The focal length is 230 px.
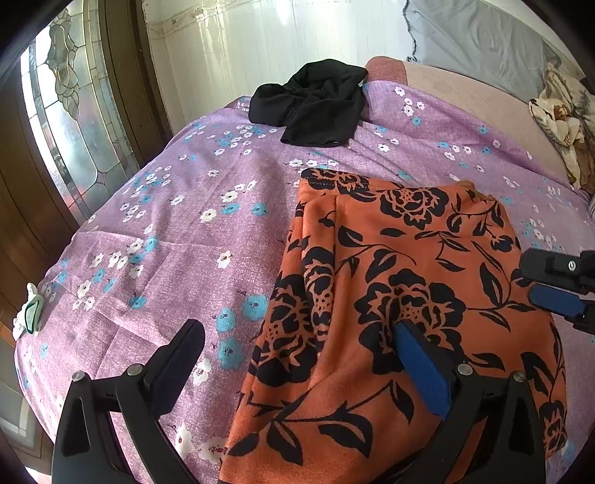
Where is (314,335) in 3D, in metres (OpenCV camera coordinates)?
(0.009, 0.042, 0.115)

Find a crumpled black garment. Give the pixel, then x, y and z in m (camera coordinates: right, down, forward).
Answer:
[312, 101], at (0.032, -0.311, 0.383)

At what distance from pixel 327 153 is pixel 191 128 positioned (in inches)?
17.70

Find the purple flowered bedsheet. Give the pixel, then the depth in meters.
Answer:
(186, 231), 0.244 meters

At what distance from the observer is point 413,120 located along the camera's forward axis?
0.404m

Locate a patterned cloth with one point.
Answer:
(565, 112)

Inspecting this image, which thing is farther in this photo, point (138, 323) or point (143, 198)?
point (143, 198)

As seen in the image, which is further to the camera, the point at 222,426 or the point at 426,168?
the point at 426,168

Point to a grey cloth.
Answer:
(483,45)

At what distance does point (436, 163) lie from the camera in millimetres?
324

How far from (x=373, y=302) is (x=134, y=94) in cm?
105.3

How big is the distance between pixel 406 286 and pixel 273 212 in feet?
0.528

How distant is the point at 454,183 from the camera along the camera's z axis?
0.283m

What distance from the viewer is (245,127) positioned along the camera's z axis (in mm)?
467

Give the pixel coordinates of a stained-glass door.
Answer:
[63, 130]

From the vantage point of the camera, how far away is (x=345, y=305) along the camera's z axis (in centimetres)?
11.4

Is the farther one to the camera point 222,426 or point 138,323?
point 138,323

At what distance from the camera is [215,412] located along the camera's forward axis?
111 millimetres

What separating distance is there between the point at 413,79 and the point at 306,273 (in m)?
0.554

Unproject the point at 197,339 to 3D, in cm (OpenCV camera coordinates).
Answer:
(-4.9, 4.1, 10.0)

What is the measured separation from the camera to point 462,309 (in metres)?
0.106

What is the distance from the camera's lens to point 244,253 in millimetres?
193
